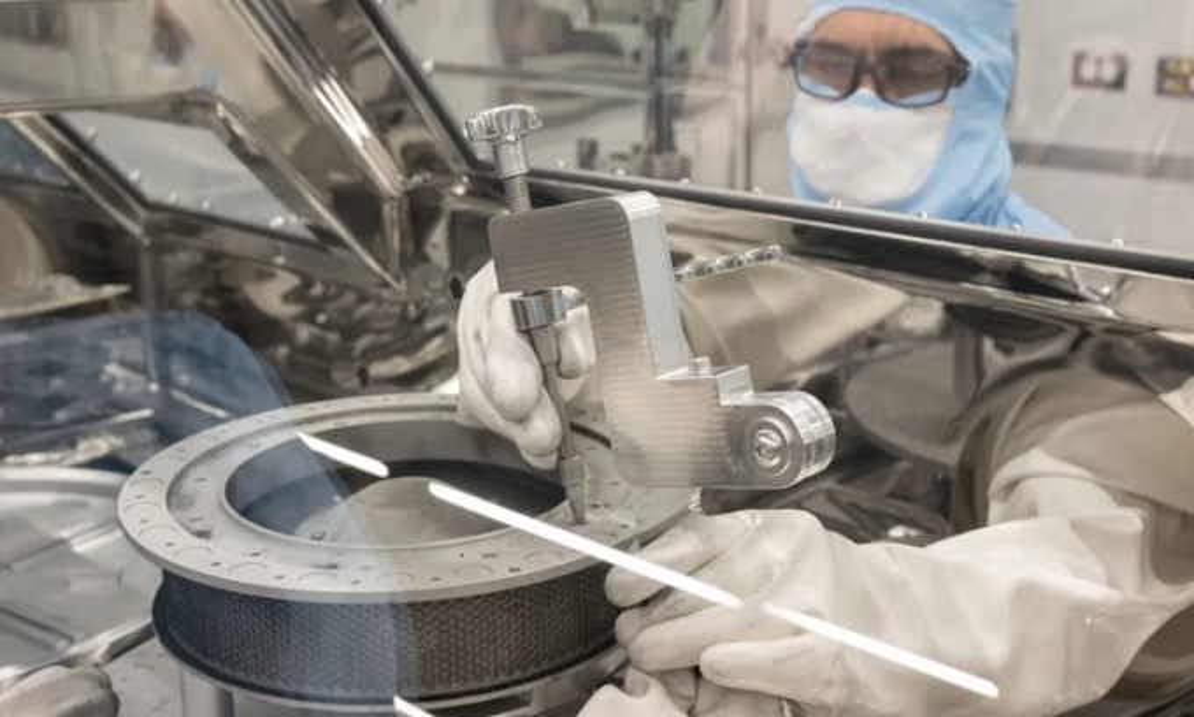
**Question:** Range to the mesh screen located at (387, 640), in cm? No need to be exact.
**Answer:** 112

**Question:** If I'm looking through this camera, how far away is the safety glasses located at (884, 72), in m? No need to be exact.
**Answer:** 1.78

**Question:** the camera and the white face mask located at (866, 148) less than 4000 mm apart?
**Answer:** Yes

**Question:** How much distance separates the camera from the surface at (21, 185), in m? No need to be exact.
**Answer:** 1.75

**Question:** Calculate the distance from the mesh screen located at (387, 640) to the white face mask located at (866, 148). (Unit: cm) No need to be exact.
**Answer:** 77

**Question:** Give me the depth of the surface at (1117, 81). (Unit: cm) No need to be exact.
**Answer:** 207

